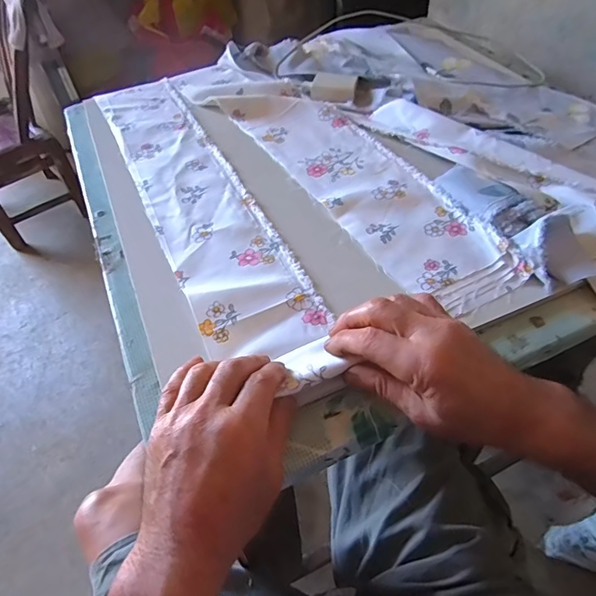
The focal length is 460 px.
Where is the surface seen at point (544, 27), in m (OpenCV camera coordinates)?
(0.431, -0.474, 0.807)

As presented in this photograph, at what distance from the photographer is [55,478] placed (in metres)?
0.975

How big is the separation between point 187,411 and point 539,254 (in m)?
0.322

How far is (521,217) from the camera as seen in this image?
44.0cm

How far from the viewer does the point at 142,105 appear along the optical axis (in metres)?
0.673

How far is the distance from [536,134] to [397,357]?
38.5 cm

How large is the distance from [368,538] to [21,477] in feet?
2.713

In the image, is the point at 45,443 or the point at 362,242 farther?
the point at 45,443

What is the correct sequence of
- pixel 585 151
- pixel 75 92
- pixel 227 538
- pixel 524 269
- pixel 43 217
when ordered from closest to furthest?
1. pixel 227 538
2. pixel 524 269
3. pixel 585 151
4. pixel 43 217
5. pixel 75 92

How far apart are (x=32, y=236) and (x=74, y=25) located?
0.776m

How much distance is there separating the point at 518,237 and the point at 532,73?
0.423 meters

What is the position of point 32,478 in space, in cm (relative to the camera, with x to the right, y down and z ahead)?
(-56.5, 38.3, 98.1)

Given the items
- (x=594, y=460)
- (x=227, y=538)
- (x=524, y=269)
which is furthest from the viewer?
(x=524, y=269)

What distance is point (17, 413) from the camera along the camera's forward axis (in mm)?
1075

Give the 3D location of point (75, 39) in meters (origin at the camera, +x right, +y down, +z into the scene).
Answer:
(-0.777, -0.904, 1.615)

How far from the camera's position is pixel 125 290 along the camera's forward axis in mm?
444

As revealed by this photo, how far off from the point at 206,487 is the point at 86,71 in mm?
1814

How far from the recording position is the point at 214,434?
10.61 inches

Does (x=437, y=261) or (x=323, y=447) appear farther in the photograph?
(x=437, y=261)

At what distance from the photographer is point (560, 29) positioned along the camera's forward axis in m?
0.785

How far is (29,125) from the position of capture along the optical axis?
4.437ft

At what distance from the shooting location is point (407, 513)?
1.567ft

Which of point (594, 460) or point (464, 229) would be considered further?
point (464, 229)
